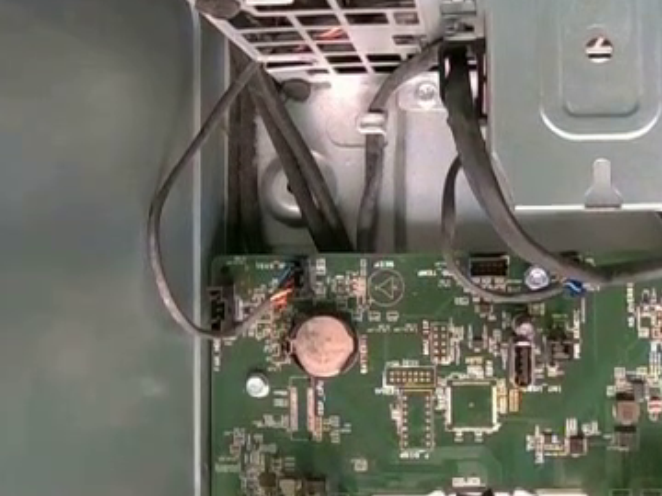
From the surface at (565, 21), how far is the surface at (519, 136)? No need to be exact.
I'd say 3 centimeters.

how far the surface at (350, 85) from the surface at (512, 212)
No need to be exact.
Around 11 centimeters, point to point.

Please report the distance between the lens and the surface at (350, 85). No need to be exact.
The camera is 26 centimeters from the surface at (350, 85).

How far into the scene is the surface at (512, 212), counting from the camera? No need to be exact.
About 17 centimeters from the camera.

Which is the more faraway one, the surface at (565, 21) or the surface at (100, 228)?
I'd go with the surface at (100, 228).

As seen in the photo, which lies farther from the camera: the surface at (186, 247) or the surface at (519, 136)?
Looks like the surface at (186, 247).

Find the real distance, not the image one, between the surface at (525, 92) and the surface at (100, 228). No need to be exact.
roughly 11 centimeters

How far into the scene is the surface at (525, 92), counting from the camera? No need to be exact.
About 16 centimeters from the camera.

